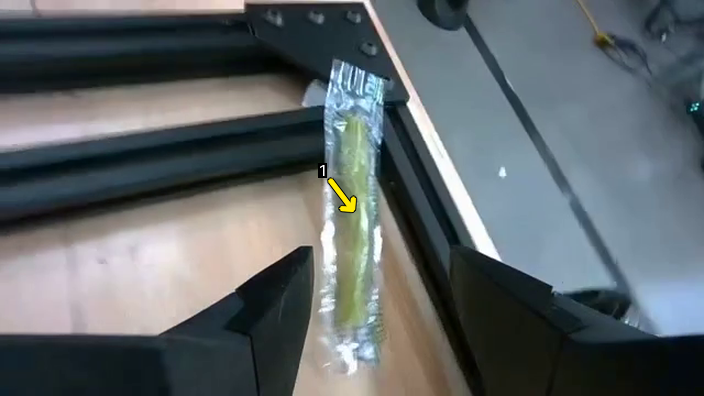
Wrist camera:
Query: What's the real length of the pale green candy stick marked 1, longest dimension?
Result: Around 12cm, longest side.
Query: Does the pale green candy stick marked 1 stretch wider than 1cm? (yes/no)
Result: Yes.
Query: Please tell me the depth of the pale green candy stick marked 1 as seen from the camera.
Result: 14cm, roughly.
